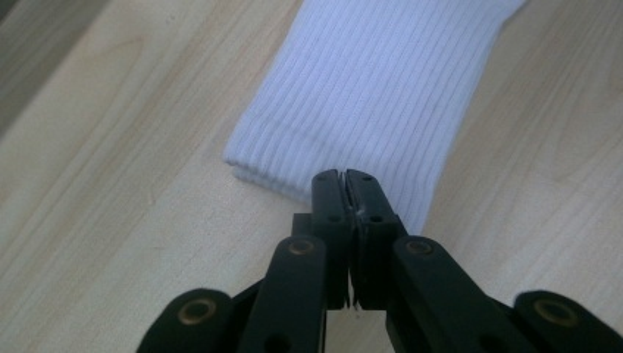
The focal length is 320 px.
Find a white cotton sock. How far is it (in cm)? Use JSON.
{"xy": [357, 106], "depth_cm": 10.9}
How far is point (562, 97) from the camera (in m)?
0.13
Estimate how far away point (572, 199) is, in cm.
12.3
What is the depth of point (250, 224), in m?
0.12
